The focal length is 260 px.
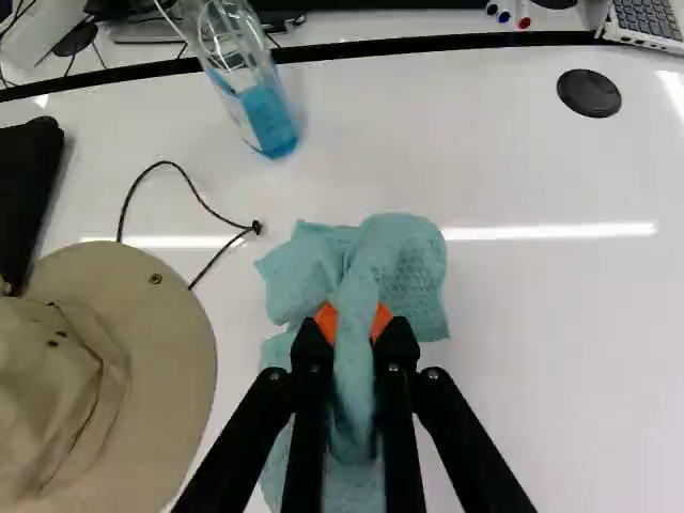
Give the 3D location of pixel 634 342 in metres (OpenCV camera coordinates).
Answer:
(0.288, 0.078, 0.252)

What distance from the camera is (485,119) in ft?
1.114

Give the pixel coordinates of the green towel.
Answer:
[400, 268]

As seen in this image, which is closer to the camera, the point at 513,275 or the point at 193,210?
the point at 513,275

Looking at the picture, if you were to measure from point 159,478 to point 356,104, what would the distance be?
0.467 metres

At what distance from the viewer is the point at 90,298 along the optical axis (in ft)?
0.914

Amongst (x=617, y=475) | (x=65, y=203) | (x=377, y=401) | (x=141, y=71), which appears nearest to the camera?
(x=377, y=401)

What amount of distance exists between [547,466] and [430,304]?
211 mm

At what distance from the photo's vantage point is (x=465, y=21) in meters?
0.388

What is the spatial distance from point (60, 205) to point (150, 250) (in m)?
0.156

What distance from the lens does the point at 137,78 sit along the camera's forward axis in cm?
37.4

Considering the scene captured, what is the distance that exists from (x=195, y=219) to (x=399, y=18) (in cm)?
43.4

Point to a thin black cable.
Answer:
(201, 200)

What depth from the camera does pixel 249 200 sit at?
313 mm

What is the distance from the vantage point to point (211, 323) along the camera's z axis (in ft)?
0.875

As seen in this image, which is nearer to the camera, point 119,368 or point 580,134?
point 119,368

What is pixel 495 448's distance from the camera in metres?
0.092

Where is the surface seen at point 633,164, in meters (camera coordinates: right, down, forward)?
(0.355, -0.129, 0.311)

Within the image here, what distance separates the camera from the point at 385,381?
0.365 feet
